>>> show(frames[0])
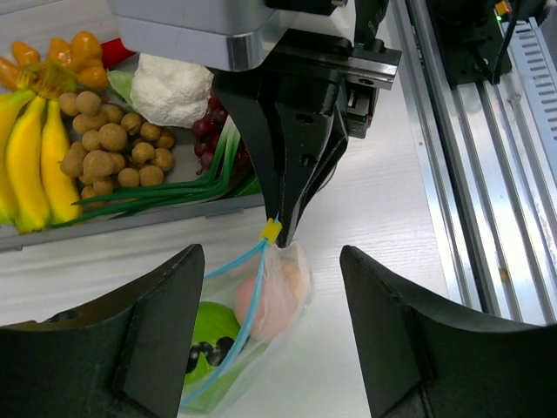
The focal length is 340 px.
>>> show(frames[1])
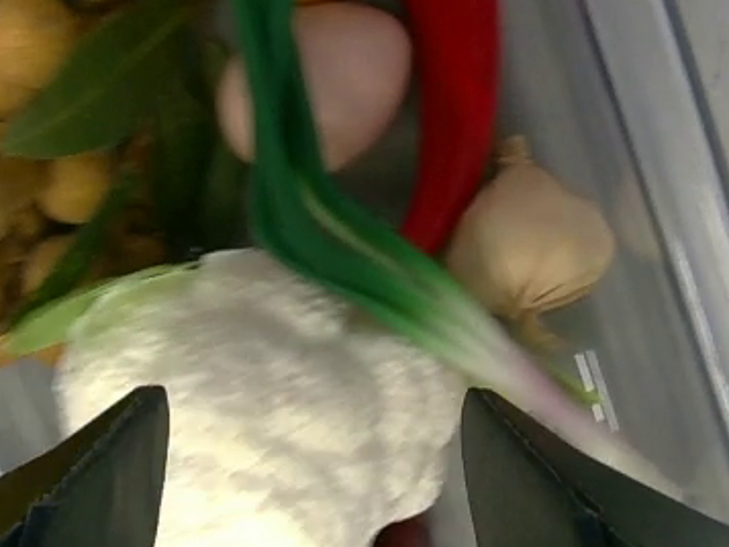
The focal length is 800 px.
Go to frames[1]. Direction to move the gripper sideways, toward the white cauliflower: left.
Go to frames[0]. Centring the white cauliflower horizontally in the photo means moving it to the right.
